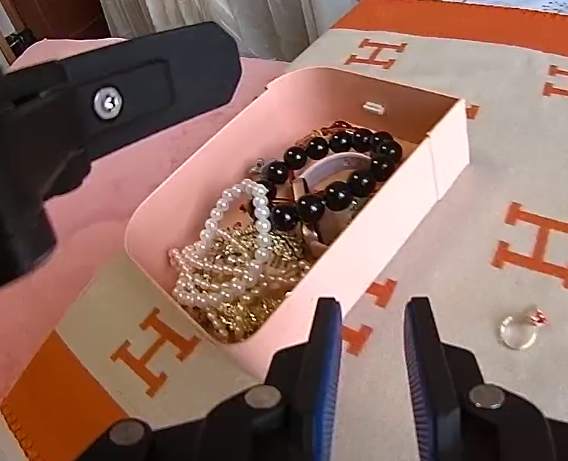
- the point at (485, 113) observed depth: 10.8 inches
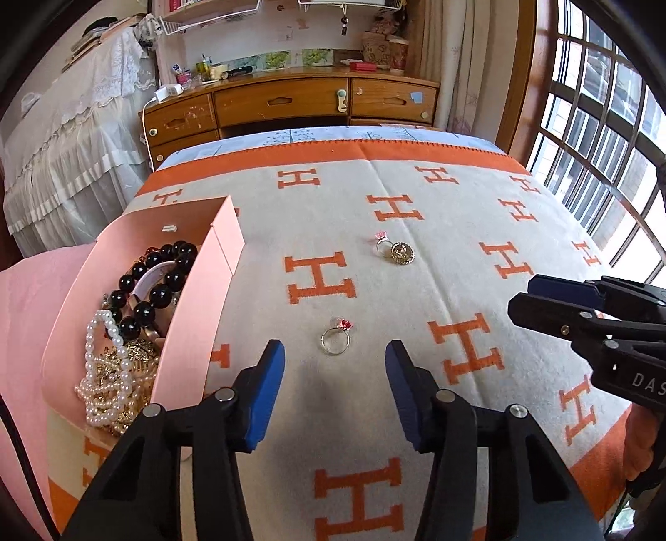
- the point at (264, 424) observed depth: 3.0 inches
